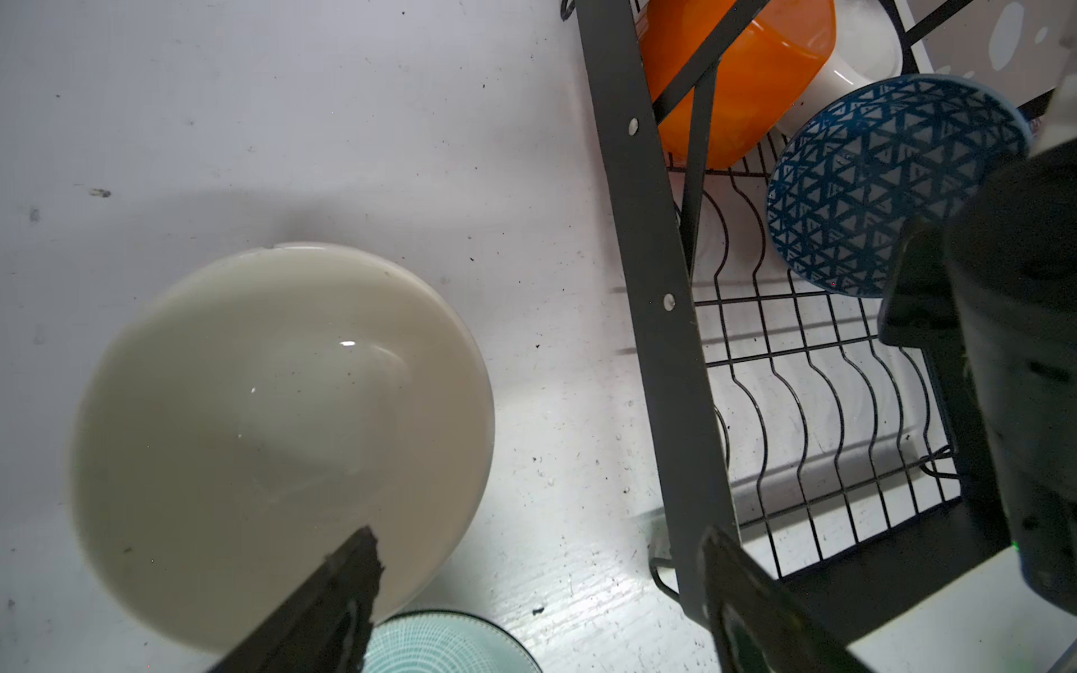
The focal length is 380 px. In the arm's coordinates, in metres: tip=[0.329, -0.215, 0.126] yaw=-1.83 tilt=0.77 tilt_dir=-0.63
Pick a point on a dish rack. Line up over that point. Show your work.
Dish rack: pixel (813, 450)
Spot straight below the gripper: (460, 486)
Error right in the image ≈ 0.246 m
Error up in the image ≈ 0.012 m
Image right, in the arm's axes = (cos(yaw), sin(yaw)) = (cos(-1.83), sin(-1.83)) = (-0.256, -0.967)
Image up, in the arm's axes = (-sin(yaw), cos(yaw)) = (0.967, -0.256)
Move = error right × image right + error up × image up = 0.246 × (-0.256, -0.967) + 0.012 × (0.967, -0.256) = (-0.051, -0.241) m
Target = tip + move = (0.329, -0.215) + (-0.051, -0.241) = (0.278, -0.456) m
Length of the move = √((-0.051)² + (-0.241)²) = 0.246 m
Lined up already (within 0.02 m)? 0.246 ≥ 0.02, so no
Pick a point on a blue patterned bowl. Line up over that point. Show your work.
Blue patterned bowl: pixel (892, 157)
Spot straight below the gripper: (460, 486)
Error right in the image ≈ 0.225 m
Error up in the image ≈ 0.168 m
Image right, in the arm's axes = (cos(yaw), sin(yaw)) = (cos(-1.83), sin(-1.83)) = (-0.256, -0.967)
Image up, in the arm's axes = (-sin(yaw), cos(yaw)) = (0.967, -0.256)
Move = error right × image right + error up × image up = 0.225 × (-0.256, -0.967) + 0.168 × (0.967, -0.256) = (0.105, -0.261) m
Target = tip + move = (0.329, -0.215) + (0.105, -0.261) = (0.434, -0.476) m
Length of the move = √(0.105² + (-0.261)²) = 0.281 m
Lined up already (within 0.02 m)? 0.281 ≥ 0.02, so no
